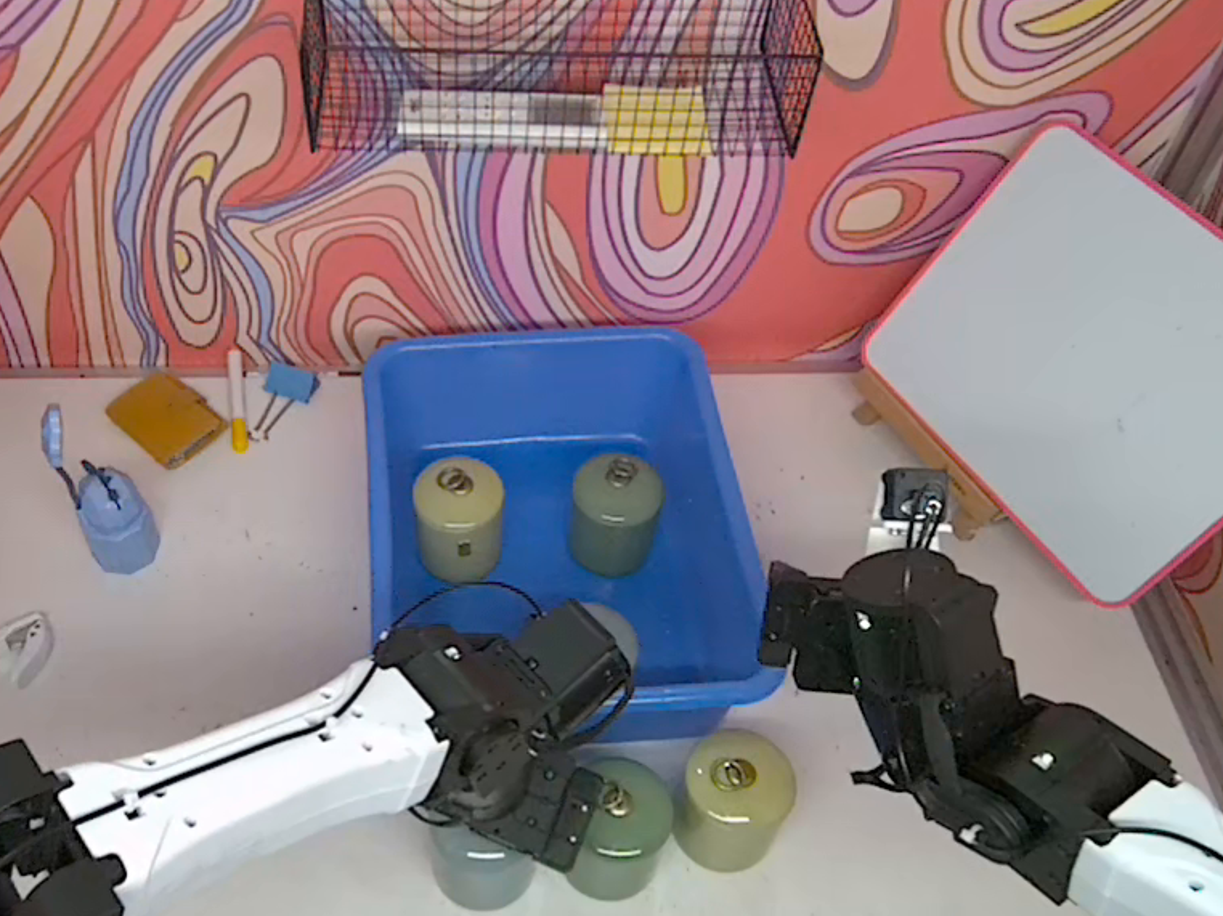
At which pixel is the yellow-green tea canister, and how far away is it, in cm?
(739, 783), 83.6 cm
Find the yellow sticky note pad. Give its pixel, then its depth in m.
(170, 422), 1.173 m
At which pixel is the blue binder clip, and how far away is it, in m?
(286, 384), 1.207 m
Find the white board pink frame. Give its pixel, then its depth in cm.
(1116, 377), 114.3 cm
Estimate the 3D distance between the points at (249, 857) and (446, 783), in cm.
11.0
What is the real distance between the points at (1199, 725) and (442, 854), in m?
0.66
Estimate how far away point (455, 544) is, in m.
1.01
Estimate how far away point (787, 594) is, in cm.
72.1
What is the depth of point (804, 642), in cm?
71.1
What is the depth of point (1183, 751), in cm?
95.9
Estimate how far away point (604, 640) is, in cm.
65.9
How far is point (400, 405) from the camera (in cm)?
107.6
